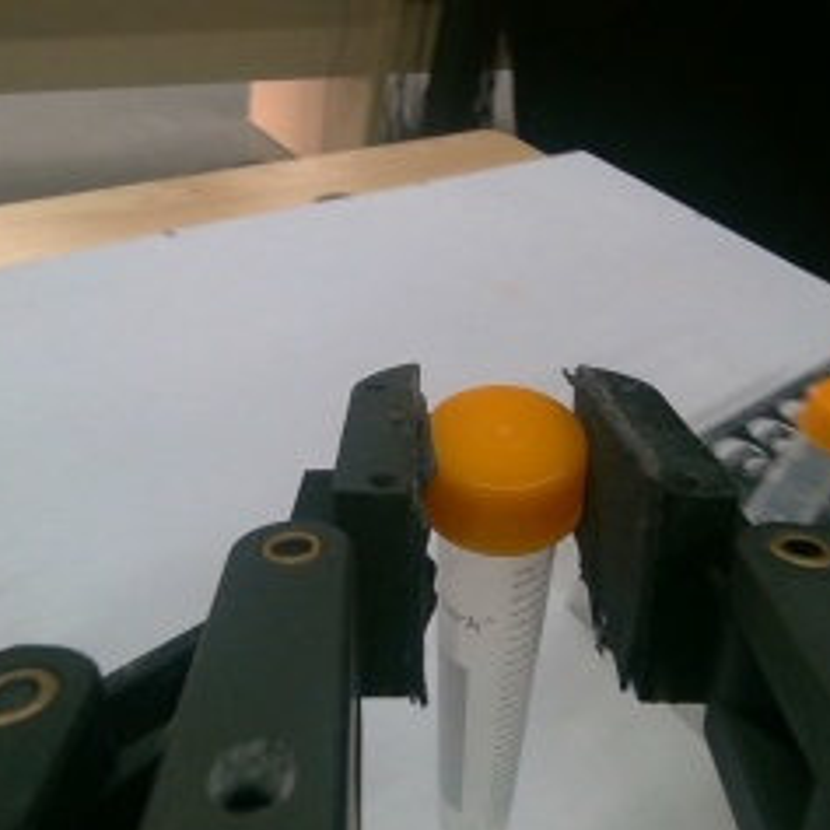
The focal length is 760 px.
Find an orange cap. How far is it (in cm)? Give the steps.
Location: (506, 495)
Opposite edges: (503, 555), (512, 387)
Span in pixels = √((512 − 503)² + (555 − 387)²) = 168 px
True span ≈ 2.1 cm
Distance = focal length × true span / span in pixels = 760 × 2.1 / 168 = 9.5 cm
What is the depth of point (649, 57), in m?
1.243
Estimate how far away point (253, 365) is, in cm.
36.4
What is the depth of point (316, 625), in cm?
6.1
